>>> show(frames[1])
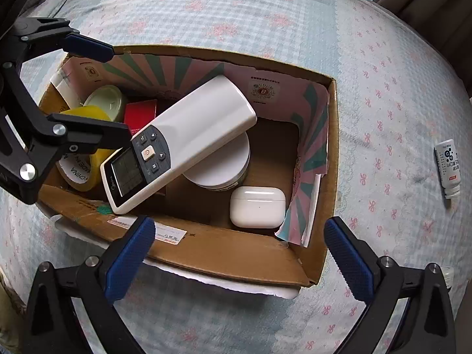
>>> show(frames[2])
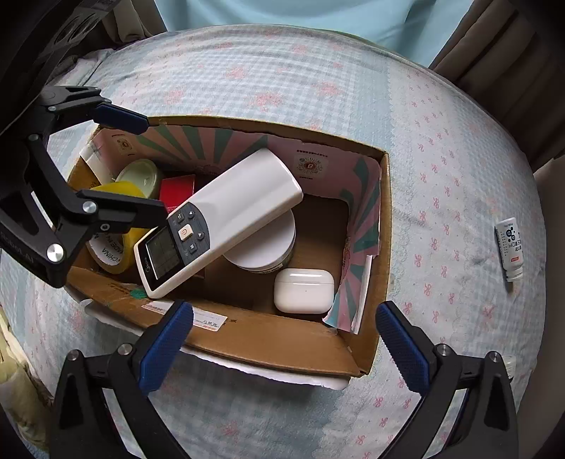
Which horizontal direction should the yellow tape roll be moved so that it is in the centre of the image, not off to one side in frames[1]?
right
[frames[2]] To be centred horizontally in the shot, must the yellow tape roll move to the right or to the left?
right
